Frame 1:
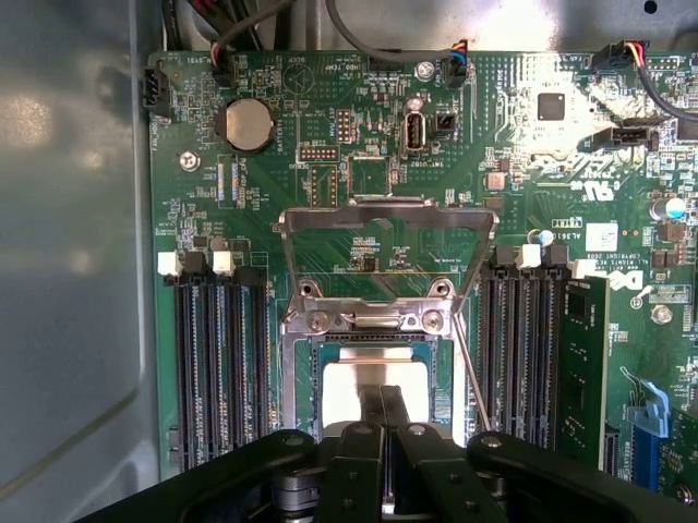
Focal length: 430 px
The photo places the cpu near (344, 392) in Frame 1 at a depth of seventeen centimetres.
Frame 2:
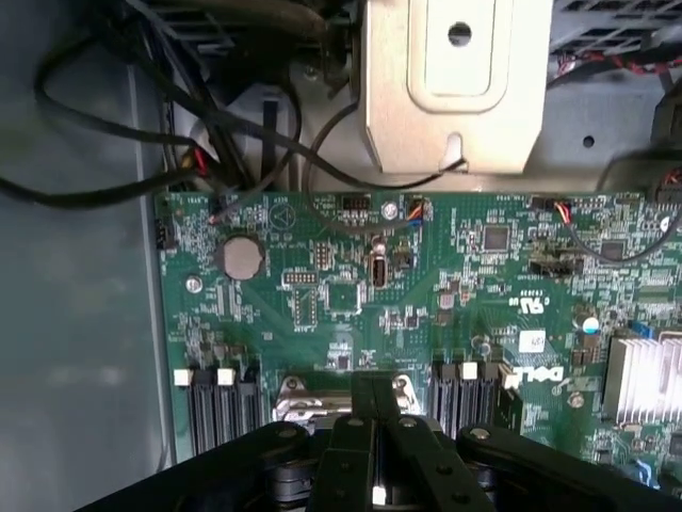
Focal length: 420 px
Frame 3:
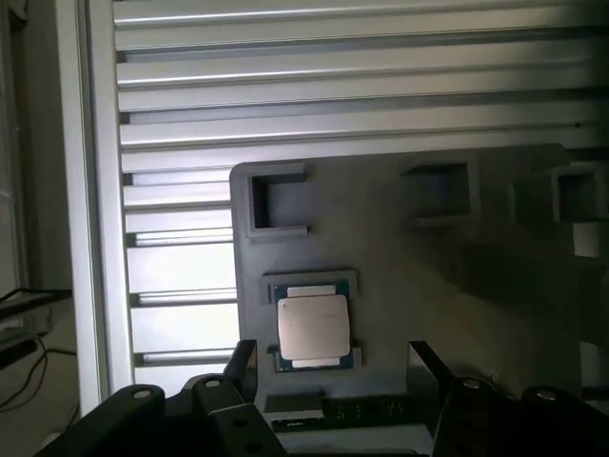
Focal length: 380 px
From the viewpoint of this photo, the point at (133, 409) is nine centimetres away.
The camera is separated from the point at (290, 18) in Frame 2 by ten centimetres.
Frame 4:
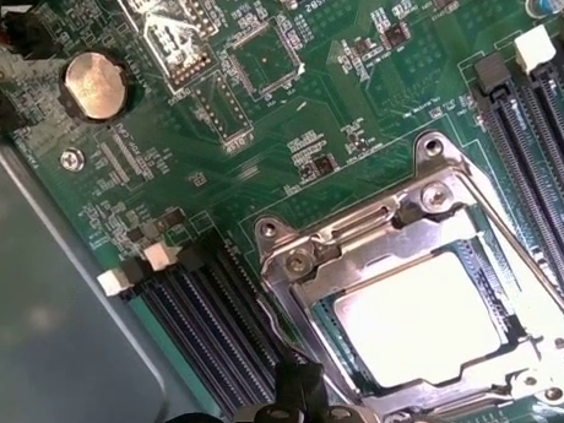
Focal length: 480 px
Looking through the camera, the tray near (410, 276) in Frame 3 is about twenty-three centimetres away.
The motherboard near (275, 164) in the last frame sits fifteen centimetres from the camera.
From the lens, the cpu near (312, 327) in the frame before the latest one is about twenty-two centimetres away.
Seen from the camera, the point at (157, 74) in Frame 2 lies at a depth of fourteen centimetres.
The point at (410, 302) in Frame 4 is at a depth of fifteen centimetres.
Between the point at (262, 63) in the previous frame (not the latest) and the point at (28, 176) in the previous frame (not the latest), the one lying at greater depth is the point at (28, 176) in the previous frame (not the latest).
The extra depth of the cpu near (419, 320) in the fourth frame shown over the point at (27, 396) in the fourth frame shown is three centimetres.
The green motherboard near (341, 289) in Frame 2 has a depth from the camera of twenty-one centimetres.
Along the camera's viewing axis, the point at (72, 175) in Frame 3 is twenty-four centimetres out.
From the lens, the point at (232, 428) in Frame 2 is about twenty-two centimetres away.
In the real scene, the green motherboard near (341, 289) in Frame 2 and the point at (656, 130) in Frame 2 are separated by fourteen centimetres, point to point.
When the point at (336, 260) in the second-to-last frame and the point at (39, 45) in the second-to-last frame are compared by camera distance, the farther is the point at (39, 45) in the second-to-last frame.
